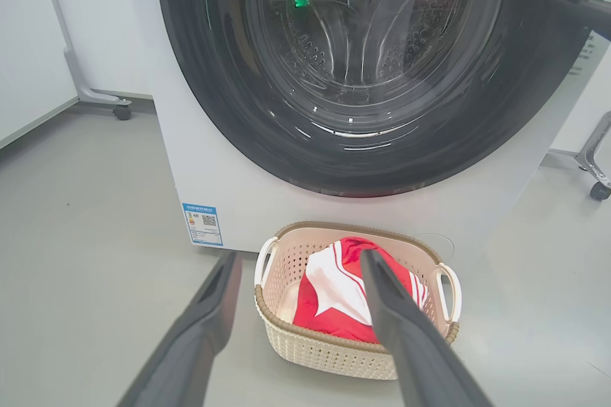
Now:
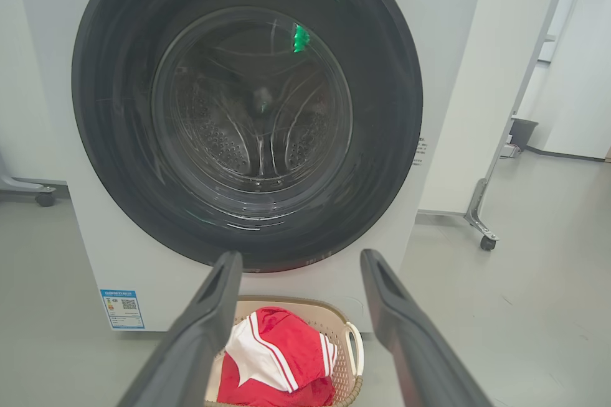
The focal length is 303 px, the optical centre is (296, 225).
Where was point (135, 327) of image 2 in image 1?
[214, 243]
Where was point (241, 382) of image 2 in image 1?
[321, 310]
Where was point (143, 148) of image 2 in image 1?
[229, 42]
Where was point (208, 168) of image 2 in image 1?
[298, 72]
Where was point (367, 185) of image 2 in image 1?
[503, 97]
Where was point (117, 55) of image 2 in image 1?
out of view
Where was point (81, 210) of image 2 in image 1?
[163, 117]
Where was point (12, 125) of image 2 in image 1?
[87, 31]
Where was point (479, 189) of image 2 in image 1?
[604, 124]
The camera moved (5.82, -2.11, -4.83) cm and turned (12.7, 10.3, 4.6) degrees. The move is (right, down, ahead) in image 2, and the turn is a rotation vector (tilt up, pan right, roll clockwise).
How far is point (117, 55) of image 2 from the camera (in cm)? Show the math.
Match in image 1: out of view, so can't triangulate
Depth by eye ≈ 38.5 cm
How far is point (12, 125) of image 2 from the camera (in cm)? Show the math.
Match in image 1: (87, 31)
Lens distortion: too large to triangulate
Depth by eye ≈ 84.0 cm
